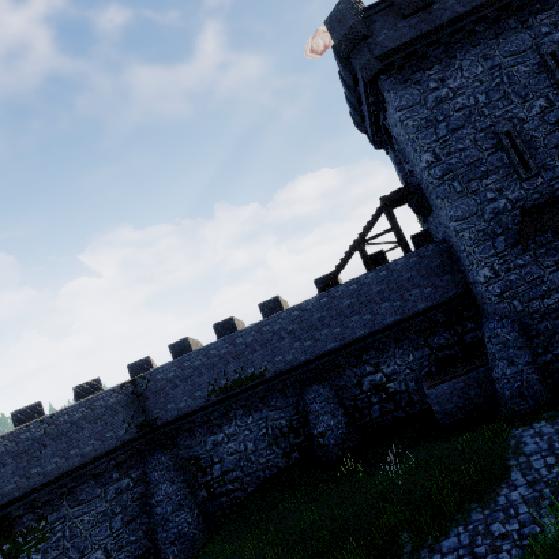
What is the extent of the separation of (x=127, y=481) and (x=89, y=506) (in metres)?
1.67

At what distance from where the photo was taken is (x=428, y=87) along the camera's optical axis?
636 inches

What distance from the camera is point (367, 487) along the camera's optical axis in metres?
15.1

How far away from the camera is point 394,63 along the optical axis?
1626 centimetres

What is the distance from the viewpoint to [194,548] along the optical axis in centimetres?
2093

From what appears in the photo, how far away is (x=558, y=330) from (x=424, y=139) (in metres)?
8.59

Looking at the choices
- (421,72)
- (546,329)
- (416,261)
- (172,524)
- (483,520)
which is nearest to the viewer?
(483,520)

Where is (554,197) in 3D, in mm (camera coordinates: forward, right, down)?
(14976, 10233, -3062)

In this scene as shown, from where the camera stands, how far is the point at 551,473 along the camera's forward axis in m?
10.6

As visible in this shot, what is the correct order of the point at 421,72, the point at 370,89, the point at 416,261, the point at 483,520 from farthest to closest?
the point at 416,261
the point at 370,89
the point at 421,72
the point at 483,520

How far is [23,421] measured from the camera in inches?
965

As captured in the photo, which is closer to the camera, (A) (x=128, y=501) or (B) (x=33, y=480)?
(B) (x=33, y=480)

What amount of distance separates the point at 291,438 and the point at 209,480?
178 inches

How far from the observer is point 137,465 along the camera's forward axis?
22.6 m

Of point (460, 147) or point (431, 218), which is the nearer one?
point (460, 147)

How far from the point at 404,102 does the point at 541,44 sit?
5637 mm

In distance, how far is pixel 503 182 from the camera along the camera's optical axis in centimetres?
1547

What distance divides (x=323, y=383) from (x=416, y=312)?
17.8 ft

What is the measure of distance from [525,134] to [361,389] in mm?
12979

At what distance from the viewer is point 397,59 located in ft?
52.8

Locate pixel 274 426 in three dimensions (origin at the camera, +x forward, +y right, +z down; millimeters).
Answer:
(21609, -81, 6803)

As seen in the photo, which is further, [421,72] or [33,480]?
[33,480]

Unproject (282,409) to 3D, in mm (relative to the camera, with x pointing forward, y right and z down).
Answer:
(21501, 299, 6040)
